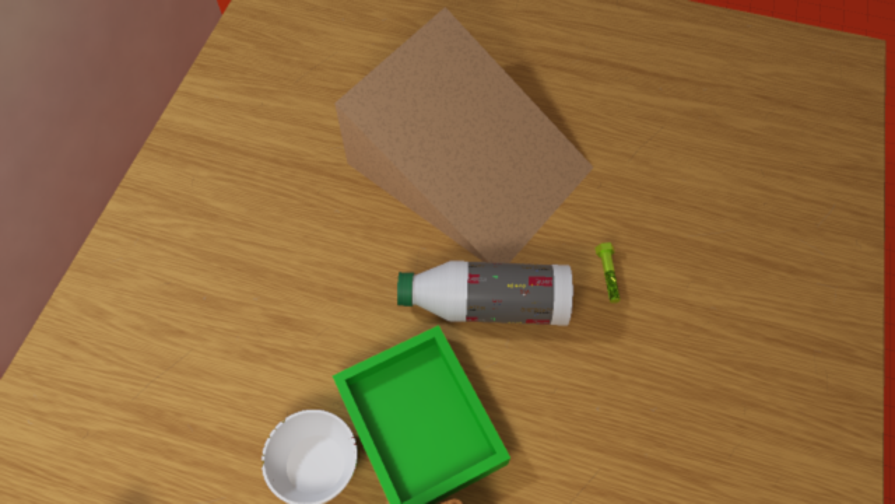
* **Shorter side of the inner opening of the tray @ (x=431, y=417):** 0.083 metres
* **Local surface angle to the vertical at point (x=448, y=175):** 64 degrees
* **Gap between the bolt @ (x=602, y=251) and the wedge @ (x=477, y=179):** 0.054 metres
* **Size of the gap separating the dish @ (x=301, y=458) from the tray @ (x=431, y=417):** 0.004 metres
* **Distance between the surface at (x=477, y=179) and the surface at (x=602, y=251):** 0.134 metres
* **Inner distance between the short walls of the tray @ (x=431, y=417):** 0.109 metres
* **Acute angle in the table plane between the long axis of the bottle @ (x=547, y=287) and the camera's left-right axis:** 2 degrees
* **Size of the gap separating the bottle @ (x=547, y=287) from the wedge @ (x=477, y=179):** 0.015 metres
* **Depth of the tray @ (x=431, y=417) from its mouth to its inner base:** 0.018 metres
